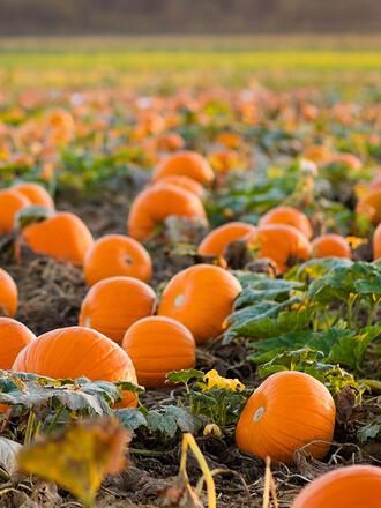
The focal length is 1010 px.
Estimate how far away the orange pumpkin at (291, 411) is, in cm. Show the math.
Opposite edges: (237, 422), (335, 422)
Physical size ≈ 27.7 cm
Apparent size = 335 - 237 = 98 px
Depth = focal length · physical size / apparent size = 1010 · 27.7 / 98 = 285.5 cm
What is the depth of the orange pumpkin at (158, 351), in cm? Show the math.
Opposite edges: (121, 345), (196, 346)
Physical size ≈ 25.8 cm
Apparent size = √((196 - 121)² + (346 - 345)²) = 75 px
Depth = focal length · physical size / apparent size = 1010 · 25.8 / 75 = 347.4 cm
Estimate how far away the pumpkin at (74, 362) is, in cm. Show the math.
Opposite edges: (16, 358), (136, 401)
Physical size ≈ 37.7 cm
Apparent size = √((136 - 16)² + (401 - 358)²) = 127 px
Depth = focal length · physical size / apparent size = 1010 · 37.7 / 127 = 299.8 cm
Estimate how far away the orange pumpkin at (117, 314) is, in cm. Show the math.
Opposite edges: (92, 286), (152, 314)
Physical size ≈ 26.1 cm
Apparent size = √((152 - 92)² + (314 - 286)²) = 66 px
Depth = focal length · physical size / apparent size = 1010 · 26.1 / 66 = 399.4 cm
